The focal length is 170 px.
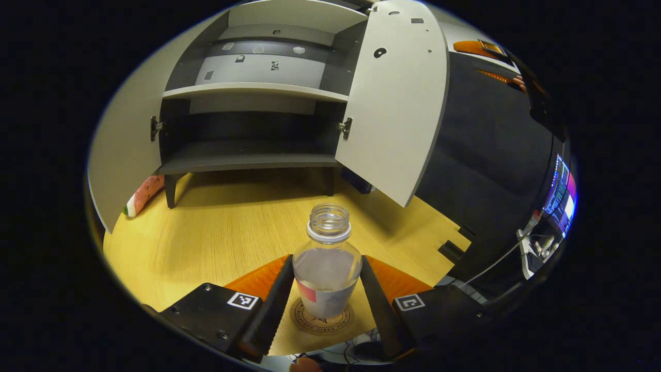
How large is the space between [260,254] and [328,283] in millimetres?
199

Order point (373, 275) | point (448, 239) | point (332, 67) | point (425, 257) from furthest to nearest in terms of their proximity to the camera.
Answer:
point (332, 67), point (448, 239), point (425, 257), point (373, 275)

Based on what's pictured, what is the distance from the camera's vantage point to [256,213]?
0.347 meters

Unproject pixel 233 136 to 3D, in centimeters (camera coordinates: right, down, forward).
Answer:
(-33.0, -20.2, 47.4)

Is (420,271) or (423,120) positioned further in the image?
(420,271)

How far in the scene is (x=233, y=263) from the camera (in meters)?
0.217

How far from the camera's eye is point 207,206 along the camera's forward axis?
0.322 metres

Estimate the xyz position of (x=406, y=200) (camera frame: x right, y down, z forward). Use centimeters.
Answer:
(12.4, 2.3, 24.6)

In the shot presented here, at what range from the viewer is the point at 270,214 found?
1.171 feet

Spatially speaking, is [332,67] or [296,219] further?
[332,67]

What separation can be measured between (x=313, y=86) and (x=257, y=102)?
0.229m

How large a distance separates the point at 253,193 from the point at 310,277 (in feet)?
1.218

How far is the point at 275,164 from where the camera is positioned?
1.133 ft

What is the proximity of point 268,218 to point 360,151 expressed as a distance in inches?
10.18

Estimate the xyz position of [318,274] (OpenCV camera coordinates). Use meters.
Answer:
(-0.008, 0.072, 0.106)

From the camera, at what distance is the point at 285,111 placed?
0.509 meters

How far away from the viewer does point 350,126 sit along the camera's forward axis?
14.06 inches

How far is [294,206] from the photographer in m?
0.404

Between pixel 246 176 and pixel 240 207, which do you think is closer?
pixel 240 207

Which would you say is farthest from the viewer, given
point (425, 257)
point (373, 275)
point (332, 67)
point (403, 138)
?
point (332, 67)

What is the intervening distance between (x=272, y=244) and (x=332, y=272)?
212 mm

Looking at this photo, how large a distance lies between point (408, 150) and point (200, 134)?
0.609 metres

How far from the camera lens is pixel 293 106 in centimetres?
50.8
